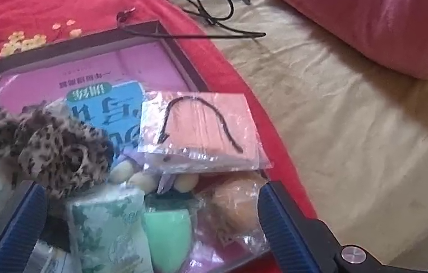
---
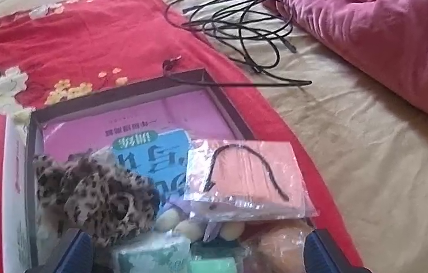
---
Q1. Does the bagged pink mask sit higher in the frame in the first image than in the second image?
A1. yes

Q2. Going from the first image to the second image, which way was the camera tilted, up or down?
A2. up

